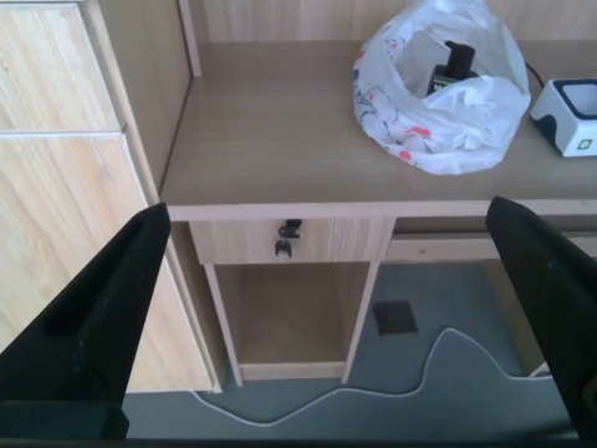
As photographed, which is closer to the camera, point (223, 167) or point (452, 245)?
point (223, 167)

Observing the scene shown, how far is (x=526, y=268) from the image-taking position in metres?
0.109

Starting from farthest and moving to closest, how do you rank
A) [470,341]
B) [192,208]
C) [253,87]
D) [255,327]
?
1. [470,341]
2. [255,327]
3. [253,87]
4. [192,208]

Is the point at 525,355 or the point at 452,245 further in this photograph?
the point at 525,355

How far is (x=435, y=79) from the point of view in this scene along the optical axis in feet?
1.826

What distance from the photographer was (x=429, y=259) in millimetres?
646

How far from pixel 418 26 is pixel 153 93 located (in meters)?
0.421

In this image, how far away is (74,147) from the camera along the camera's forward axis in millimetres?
441

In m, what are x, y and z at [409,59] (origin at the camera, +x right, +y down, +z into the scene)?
(0.179, -0.263, 0.666)

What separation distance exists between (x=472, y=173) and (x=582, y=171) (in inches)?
6.26

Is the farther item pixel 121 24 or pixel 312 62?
pixel 312 62

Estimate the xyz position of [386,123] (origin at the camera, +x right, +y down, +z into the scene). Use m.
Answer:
(0.118, -0.133, 0.555)

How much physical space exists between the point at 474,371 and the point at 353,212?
763 mm

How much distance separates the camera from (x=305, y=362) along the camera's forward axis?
0.950m

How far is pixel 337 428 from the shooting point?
3.161 feet

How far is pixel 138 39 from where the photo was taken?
1.479 ft

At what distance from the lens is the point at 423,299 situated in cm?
117.9

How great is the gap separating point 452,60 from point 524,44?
397 mm

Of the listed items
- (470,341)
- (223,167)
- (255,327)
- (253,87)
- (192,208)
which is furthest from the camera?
(470,341)

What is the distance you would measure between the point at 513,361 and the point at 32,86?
117.8cm

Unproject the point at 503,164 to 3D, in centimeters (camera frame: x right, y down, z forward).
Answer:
(28.6, -8.1, 58.0)

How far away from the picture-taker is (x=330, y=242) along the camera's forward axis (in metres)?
0.590

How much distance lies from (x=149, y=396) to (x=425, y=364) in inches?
27.76
